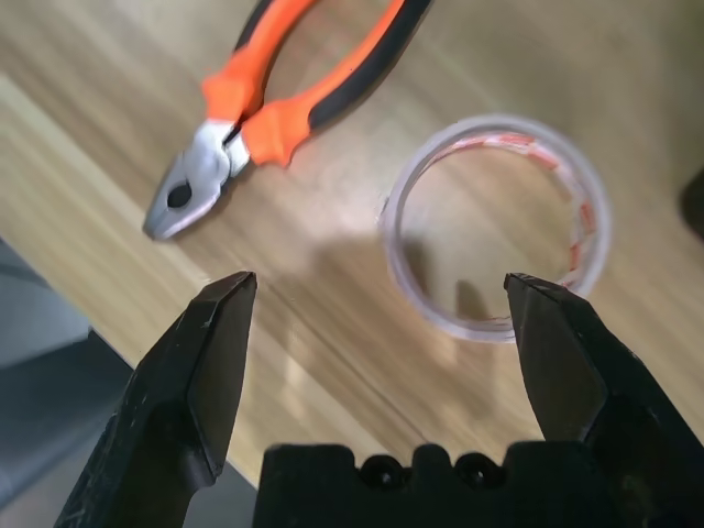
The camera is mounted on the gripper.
Q1. Estimate the camera's range to point (162, 448). Tell me briefly.
A1. Somewhere near 7.3 cm.

Q2. From this vantage point, how far off is point (376, 305)? Tell me briefly.
A2. 18.6 cm.

Q3. Where along the depth axis is point (172, 42), counting from the camera? Answer in a sentence.
A3. I'd say 18.7 cm.

Q4. What's the range from the camera to point (360, 310)? Answer in a sentence.
A4. It's about 18.6 cm away.

Q5. For this image, is point (546, 198) less than 10 cm away from the camera? (yes/no)
A5. No.

Q6. I want to know how far point (454, 356) is from the camera. Answer in a sentence.
A6. That's 18.5 cm.

Q7. How far is point (604, 151) from me, looking through this camera? Tell me briefly.
A7. 18.1 cm, roughly.

Q8. how far is it point (376, 305) to point (360, 310)
Tell me briefly.
A8. Around 0.7 cm, point to point.

